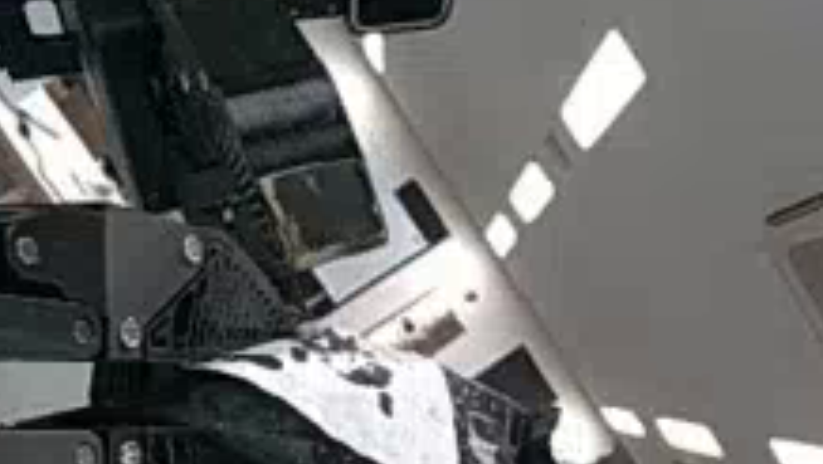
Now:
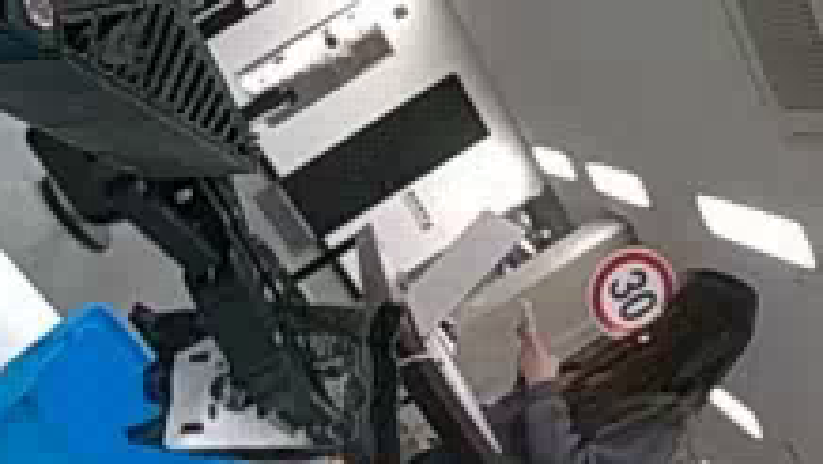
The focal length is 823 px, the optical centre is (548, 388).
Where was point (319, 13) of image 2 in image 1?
[396, 303]
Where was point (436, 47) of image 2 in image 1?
[504, 325]
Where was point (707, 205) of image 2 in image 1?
[782, 449]
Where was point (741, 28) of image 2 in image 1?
[793, 280]
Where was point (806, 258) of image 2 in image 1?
out of view
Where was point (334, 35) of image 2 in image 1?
[411, 321]
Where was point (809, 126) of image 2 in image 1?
out of view
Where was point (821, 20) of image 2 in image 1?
out of view
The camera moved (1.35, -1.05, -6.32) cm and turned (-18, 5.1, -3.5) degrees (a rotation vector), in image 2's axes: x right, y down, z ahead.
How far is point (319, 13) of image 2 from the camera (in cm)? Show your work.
Same point in image 1: (396, 303)
Lens distortion: small
Corrected for the turn = (396, 303) rotated by (18, -5.1, 3.5) degrees = (315, 5)
Parallax in y = 5 - 13 = -8 px, too small to triangulate
Depth by eye ≈ 721.8 cm
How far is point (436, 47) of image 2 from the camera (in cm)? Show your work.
Same point in image 1: (504, 325)
Lens distortion: small
Corrected for the turn = (504, 325) rotated by (18, -5.1, 3.5) degrees = (436, 42)
Parallax in y = 42 - 47 = -5 px, too small to triangulate
Depth by eye ≈ 757.1 cm
